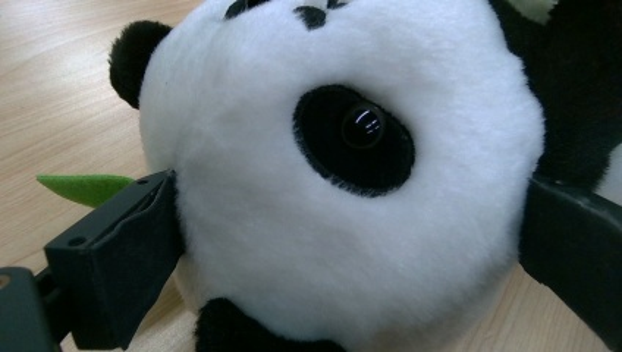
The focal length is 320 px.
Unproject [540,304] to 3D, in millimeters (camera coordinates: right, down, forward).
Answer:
(112, 63, 155)

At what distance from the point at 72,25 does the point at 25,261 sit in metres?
0.18

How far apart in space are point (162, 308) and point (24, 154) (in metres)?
0.11

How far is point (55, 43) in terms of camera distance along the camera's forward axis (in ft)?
0.68

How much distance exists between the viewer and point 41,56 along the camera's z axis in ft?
0.65

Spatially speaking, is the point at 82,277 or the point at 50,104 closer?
the point at 82,277

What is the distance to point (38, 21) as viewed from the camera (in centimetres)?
21.7

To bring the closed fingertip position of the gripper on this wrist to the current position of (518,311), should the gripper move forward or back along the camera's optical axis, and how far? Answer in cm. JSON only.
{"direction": "forward", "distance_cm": 3.9}

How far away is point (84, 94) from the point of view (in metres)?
0.18

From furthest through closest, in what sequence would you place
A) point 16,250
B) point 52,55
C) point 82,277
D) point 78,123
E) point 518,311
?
point 52,55 > point 78,123 > point 518,311 > point 16,250 > point 82,277

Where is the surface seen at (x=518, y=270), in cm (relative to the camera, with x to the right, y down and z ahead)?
(10.8, 4.9, 16.4)

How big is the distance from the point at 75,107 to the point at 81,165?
43 millimetres

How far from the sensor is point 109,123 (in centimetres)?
17.6

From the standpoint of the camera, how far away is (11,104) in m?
0.17

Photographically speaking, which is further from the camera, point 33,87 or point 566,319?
point 33,87

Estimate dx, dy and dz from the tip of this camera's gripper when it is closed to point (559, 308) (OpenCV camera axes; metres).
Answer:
(0.112, 0.063, 0.043)

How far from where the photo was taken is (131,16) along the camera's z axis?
0.24 metres

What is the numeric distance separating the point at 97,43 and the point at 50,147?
0.307 feet

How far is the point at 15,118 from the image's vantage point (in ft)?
0.55

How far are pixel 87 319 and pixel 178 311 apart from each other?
0.07 m

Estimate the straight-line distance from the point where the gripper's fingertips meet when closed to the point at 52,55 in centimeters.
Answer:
21.1

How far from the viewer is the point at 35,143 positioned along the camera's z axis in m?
0.16

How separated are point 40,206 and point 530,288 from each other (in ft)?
0.78

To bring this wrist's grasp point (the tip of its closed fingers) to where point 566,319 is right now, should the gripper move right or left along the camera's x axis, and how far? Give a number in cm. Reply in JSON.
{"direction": "right", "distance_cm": 11.3}

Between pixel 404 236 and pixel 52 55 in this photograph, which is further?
pixel 52 55

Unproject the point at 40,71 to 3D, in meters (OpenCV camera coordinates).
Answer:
(-0.164, -0.064, 0.191)

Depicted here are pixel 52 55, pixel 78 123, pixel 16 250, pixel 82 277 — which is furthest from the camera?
pixel 52 55
